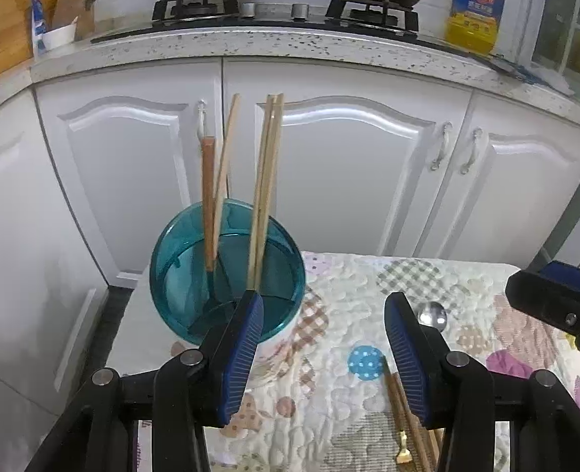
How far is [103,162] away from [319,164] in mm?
470

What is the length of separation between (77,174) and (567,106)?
1094mm

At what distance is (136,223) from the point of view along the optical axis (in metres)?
0.703

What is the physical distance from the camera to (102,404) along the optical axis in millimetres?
62

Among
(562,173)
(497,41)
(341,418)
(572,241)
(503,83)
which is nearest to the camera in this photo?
(341,418)

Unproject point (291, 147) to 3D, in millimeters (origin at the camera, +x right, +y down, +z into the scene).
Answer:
(0, -161, 554)

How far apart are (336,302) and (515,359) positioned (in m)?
0.244

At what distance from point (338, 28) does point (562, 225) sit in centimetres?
81.8

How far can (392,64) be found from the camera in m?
0.413

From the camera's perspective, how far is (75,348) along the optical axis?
2.203 feet

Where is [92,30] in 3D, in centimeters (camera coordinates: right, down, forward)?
(-65.1, -63.3, 67.1)

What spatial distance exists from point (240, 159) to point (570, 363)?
64.8cm

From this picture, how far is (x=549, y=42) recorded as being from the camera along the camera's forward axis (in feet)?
2.011

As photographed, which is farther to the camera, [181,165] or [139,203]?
[139,203]

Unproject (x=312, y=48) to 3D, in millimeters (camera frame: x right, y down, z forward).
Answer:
(28, -281, 406)

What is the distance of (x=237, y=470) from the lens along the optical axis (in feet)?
0.706

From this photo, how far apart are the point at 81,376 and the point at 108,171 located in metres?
0.587

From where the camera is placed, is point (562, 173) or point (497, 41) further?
point (497, 41)

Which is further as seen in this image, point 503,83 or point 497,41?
point 497,41

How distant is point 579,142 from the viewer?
1.538 ft

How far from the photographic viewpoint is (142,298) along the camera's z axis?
356 millimetres

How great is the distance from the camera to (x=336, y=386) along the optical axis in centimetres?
28.3

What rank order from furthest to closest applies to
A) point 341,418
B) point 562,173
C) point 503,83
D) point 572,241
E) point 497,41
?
point 497,41 > point 572,241 > point 562,173 > point 503,83 > point 341,418
